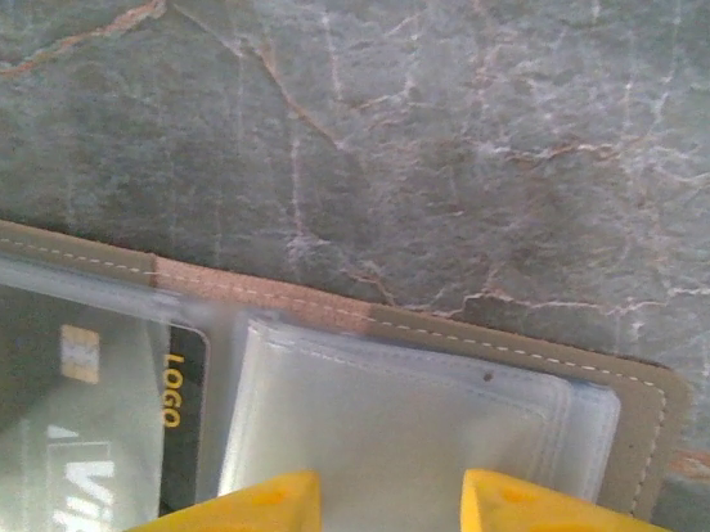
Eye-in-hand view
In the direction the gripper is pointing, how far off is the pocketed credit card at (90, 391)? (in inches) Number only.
0.7
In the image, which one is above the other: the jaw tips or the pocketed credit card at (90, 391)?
the pocketed credit card at (90, 391)
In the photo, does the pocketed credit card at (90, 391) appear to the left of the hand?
yep
